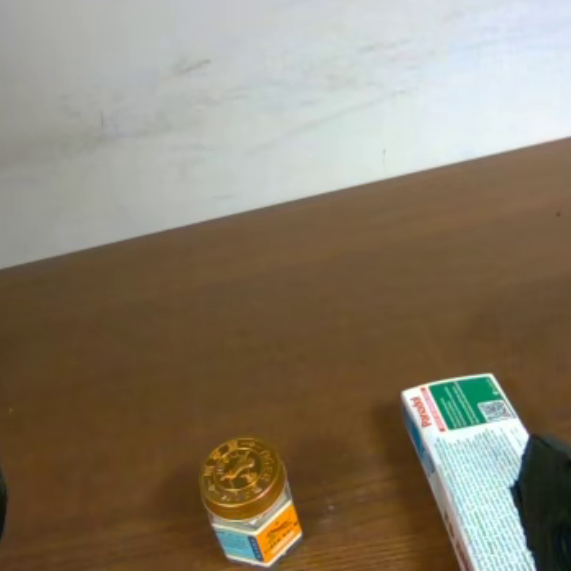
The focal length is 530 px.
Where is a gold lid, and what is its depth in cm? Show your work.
Pixel: (243, 471)
Edge pixels: (200, 479), (284, 479)
Size in the image = 284 - 200 = 84 px
True size ≈ 3.9 cm
Distance = focal length · true size / size in the image = 530 · 3.9 / 84 = 24.6 cm
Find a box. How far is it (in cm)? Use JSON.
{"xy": [466, 430], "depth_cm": 26.3}
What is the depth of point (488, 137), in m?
0.611
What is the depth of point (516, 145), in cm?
61.8
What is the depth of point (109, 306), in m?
0.516
